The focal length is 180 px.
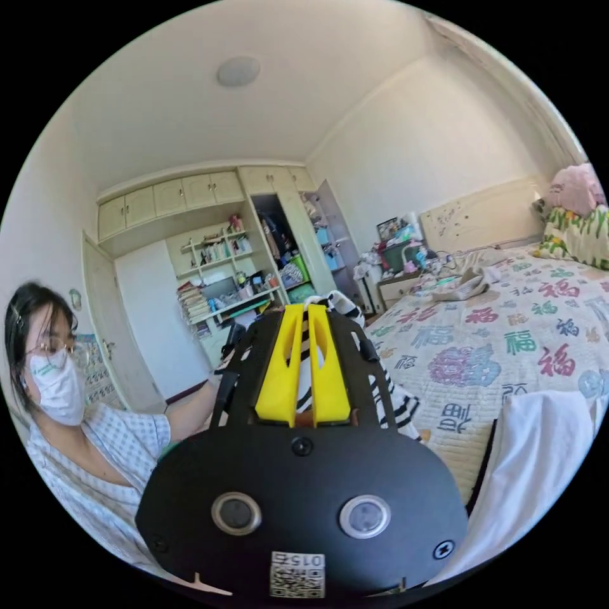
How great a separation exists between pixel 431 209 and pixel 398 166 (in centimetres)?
61.8

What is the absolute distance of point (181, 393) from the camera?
1909 millimetres

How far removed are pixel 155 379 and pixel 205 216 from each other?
2.24 metres

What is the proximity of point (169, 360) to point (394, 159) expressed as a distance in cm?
367.3

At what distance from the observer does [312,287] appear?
2337 millimetres

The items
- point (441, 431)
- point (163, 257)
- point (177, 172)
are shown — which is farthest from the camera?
point (163, 257)

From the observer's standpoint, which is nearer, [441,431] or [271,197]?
[441,431]

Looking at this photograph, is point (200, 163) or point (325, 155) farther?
point (325, 155)

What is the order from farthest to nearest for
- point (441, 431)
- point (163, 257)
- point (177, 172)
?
point (163, 257)
point (177, 172)
point (441, 431)

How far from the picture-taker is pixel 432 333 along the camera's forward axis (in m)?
0.48

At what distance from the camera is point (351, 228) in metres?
2.36

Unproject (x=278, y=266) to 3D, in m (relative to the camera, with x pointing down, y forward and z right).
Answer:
(-0.529, 2.258, -0.316)

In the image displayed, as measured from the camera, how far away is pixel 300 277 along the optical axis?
228.5 cm

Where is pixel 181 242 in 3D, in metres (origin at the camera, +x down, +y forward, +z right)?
(-0.897, 2.044, -1.669)

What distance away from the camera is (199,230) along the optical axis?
2.16 m

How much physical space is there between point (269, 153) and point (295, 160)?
1.760 feet

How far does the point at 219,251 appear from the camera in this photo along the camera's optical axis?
7.122ft

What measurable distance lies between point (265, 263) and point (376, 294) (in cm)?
140.3

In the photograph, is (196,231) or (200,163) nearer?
(200,163)

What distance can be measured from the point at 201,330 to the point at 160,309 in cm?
77.1

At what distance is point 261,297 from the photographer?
84.52 inches

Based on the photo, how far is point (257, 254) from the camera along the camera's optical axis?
7.511 ft

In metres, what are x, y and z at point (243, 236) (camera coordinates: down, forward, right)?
(-0.999, 2.357, -0.837)
